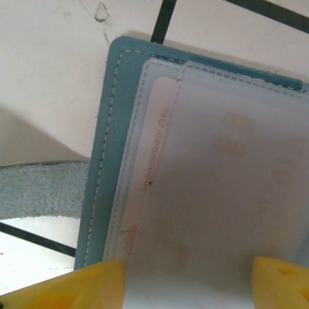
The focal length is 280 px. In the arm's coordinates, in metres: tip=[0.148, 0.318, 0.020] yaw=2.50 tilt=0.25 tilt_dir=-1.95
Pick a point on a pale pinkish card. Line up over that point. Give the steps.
Pale pinkish card: pixel (237, 175)
Where the gripper would land: (187, 268)
Gap right in the image ≈ 0.016 m
Gap up in the image ≈ 0.032 m
Image right, in the arm's axes = (cos(yaw), sin(yaw)) = (cos(2.50), sin(2.50)) = (-0.801, 0.598)
Image up, in the arm's axes = (-sin(yaw), cos(yaw)) = (-0.598, -0.801)
Move = gap right · image right + gap up · image up = 0.016 · (-0.801, 0.598) + 0.032 · (-0.598, -0.801) = (-0.032, -0.016) m
New position = tip + move = (0.148, 0.318) + (-0.032, -0.016) = (0.116, 0.302) m
Distance to move = √((-0.032)² + (-0.016)²) = 0.036 m
Lined up before moving (within 0.02 m)? 0.036 ≥ 0.02, so no
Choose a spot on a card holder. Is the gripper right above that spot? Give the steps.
Card holder: pixel (107, 140)
Where the gripper would land: (187, 268)
Gap right in the image ≈ -0.025 m
Gap up in the image ≈ 0.044 m
Image right, in the arm's axes = (cos(yaw), sin(yaw)) = (cos(2.50), sin(2.50)) = (-0.801, 0.598)
Image up, in the arm's axes = (-sin(yaw), cos(yaw)) = (-0.598, -0.801)
Move = gap right · image right + gap up · image up = -0.025 · (-0.801, 0.598) + 0.044 · (-0.598, -0.801) = (-0.006, -0.050) m
New position = tip + move = (0.148, 0.318) + (-0.006, -0.050) = (0.142, 0.268) m
Distance to move = √((-0.006)² + (-0.050)²) = 0.050 m
Lined up (within 0.02 m)? 0.050 ≥ 0.02, so no
